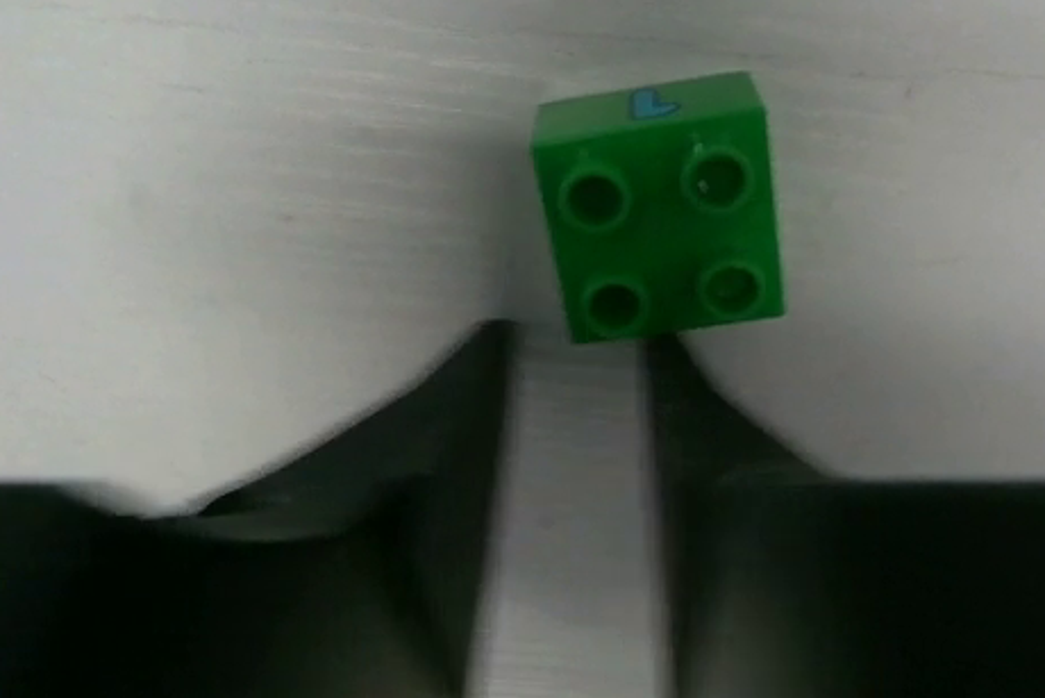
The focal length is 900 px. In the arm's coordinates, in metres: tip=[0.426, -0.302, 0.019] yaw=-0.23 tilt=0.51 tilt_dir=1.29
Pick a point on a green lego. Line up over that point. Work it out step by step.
Green lego: at (653, 176)
Spot straight below the gripper: (575, 343)
Error right in the picture ≈ 0.011 m
Error up in the picture ≈ 0.035 m
Picture right, in the arm's axes = (cos(yaw), sin(yaw)) = (cos(-0.23), sin(-0.23)) = (0.974, -0.228)
Picture up, in the arm's axes = (-sin(yaw), cos(yaw)) = (0.228, 0.974)
Move = error right × picture right + error up × picture up = 0.011 × (0.974, -0.228) + 0.035 × (0.228, 0.974) = (0.019, 0.032) m
Goal = tip + move = (0.426, -0.302) + (0.019, 0.032) = (0.445, -0.270) m
Distance to move = √(0.019² + 0.032²) = 0.037 m
Lined up already (within 0.02 m)? 0.037 ≥ 0.02, so no
